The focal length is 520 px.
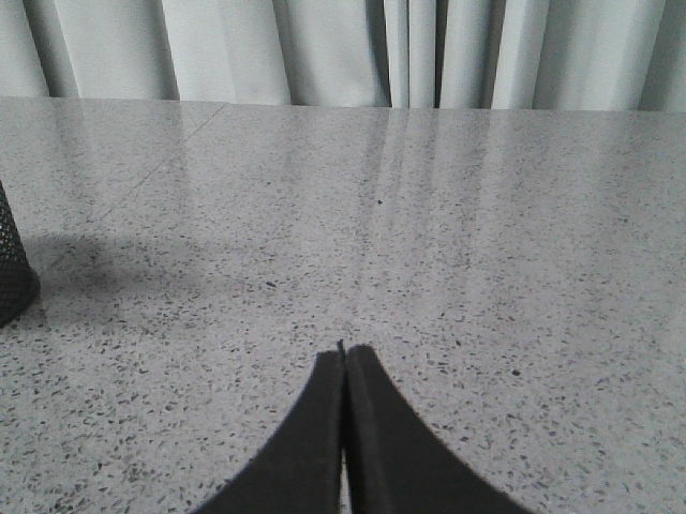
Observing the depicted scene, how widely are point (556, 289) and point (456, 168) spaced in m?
0.172

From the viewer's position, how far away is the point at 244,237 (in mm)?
322

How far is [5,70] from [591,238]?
0.634 metres

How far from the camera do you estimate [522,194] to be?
0.376 m

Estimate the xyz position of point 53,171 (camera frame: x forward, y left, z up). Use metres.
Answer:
(0.412, 0.229, 0.058)

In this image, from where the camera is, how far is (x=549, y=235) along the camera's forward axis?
0.323 m

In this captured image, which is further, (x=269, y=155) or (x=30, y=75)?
(x=30, y=75)

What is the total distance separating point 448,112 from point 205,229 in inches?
12.92

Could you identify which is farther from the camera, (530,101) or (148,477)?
(530,101)

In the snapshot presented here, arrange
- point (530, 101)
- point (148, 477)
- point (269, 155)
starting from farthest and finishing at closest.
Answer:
point (530, 101), point (269, 155), point (148, 477)

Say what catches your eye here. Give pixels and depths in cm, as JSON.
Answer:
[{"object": "bucket", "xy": [12, 268], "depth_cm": 25.1}]

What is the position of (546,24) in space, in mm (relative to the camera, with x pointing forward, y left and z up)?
(560, -210, 235)

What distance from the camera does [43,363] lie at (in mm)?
223

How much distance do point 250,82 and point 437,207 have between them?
0.318 m

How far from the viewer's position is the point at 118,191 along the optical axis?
1.249 ft

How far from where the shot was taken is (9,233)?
251 millimetres

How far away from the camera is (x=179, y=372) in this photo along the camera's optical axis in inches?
8.61

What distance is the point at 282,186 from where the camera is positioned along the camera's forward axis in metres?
0.390
